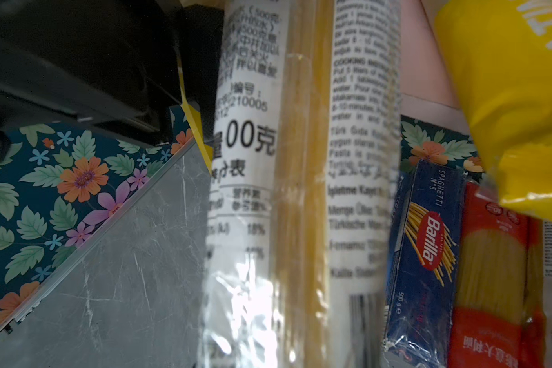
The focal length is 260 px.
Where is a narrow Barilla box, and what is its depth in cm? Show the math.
Location: (422, 260)
Edges: (413, 365), (433, 163)
Apparent size = sqrt((433 - 413)^2 + (365 - 163)^2) = 203 px
Actual size ≈ 26.4 cm
Depth = focal length * actual size / apparent size = 260 * 26.4 / 203 = 33.8 cm
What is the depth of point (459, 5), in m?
0.149
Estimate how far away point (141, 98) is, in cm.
8.8
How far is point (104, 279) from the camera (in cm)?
52.5
